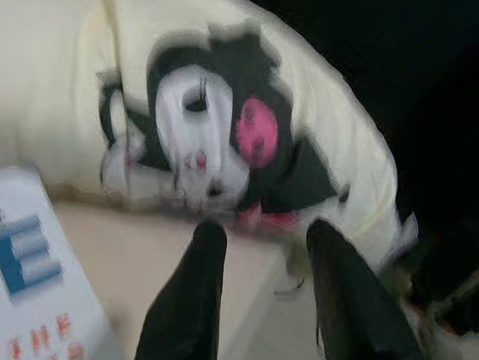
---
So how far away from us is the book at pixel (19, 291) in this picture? about 200 mm
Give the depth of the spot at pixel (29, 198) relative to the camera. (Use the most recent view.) about 236 mm
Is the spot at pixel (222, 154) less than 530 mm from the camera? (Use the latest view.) yes
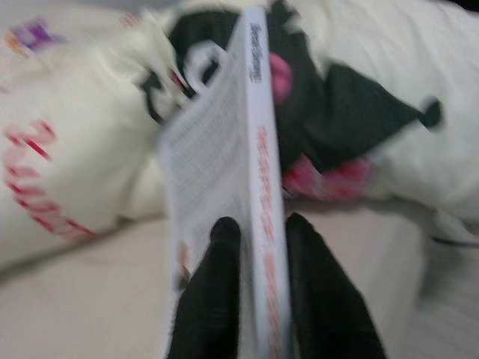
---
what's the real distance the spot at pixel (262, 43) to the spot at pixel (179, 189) about 119 mm
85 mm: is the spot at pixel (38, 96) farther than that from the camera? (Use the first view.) yes
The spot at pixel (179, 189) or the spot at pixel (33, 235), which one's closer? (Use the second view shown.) the spot at pixel (179, 189)
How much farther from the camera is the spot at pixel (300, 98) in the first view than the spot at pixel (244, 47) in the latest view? 165 mm
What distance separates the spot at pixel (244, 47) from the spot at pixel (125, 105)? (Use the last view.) about 145 mm
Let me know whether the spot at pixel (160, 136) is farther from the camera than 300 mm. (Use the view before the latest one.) no
